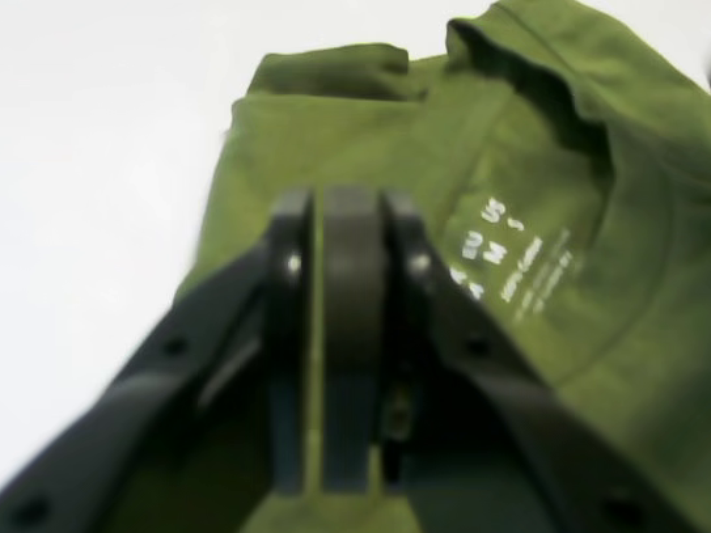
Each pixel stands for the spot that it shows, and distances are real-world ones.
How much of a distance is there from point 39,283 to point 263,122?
0.090 m

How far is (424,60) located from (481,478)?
0.213 m

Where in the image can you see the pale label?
[515,258]

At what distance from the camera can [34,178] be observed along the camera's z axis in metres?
0.245

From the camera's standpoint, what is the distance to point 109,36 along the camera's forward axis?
0.274 metres

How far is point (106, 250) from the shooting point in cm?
23.2

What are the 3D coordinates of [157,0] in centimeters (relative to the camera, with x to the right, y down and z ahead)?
(-7.9, -10.6, 28.3)

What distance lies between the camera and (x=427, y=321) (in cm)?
8.9

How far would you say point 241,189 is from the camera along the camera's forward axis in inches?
9.26

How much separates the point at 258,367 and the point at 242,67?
20.2cm

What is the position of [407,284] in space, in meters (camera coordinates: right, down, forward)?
(0.007, 0.002, 0.094)

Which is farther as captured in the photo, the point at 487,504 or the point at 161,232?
the point at 161,232

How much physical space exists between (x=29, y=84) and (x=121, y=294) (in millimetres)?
98

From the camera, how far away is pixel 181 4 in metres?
0.282

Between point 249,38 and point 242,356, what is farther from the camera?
point 249,38

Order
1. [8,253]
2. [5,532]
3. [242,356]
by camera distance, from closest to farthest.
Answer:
[5,532] → [242,356] → [8,253]

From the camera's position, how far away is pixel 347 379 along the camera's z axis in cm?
9.3

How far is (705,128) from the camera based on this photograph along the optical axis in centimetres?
24.7
